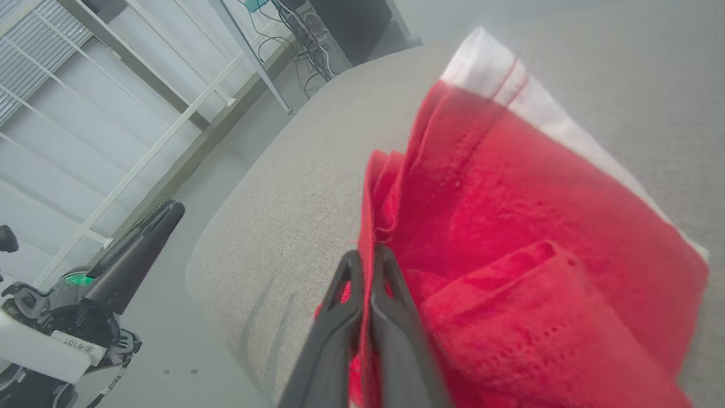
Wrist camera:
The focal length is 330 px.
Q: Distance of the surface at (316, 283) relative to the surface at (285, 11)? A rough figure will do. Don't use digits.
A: one thousand one hundred ninety-three millimetres
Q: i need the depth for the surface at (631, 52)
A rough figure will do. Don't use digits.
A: two hundred sixty-two millimetres
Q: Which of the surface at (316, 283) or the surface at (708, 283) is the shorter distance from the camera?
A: the surface at (708, 283)
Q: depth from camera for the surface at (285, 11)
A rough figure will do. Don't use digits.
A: one thousand two hundred fourteen millimetres
